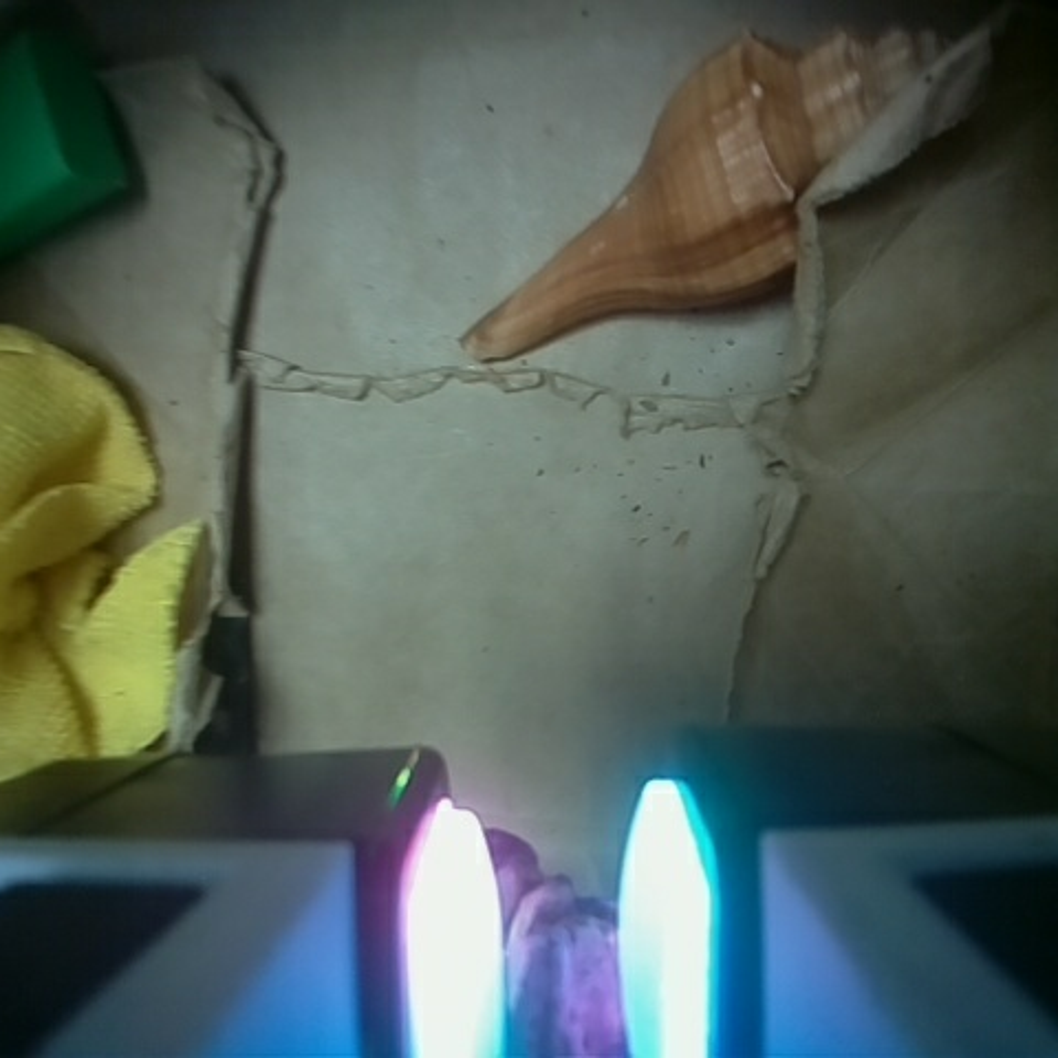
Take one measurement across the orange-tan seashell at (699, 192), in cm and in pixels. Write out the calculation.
True span ≈ 2.8 cm
Edge pixels: (649, 148), (790, 271)
Span in pixels = √((790 − 649)² + (271 − 148)²) = 187 px
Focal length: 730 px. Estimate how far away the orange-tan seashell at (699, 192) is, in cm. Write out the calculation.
Distance = focal length × true span ÷ span in pixels = 730 × 2.8 ÷ 187 = 10.9 cm
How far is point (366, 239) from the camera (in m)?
0.138
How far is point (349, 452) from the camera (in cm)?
14.7
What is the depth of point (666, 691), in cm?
14.4
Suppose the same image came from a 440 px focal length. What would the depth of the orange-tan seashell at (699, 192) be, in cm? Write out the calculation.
Distance = focal length × true span ÷ span in pixels = 440 × 2.8 ÷ 187 = 6.6 cm
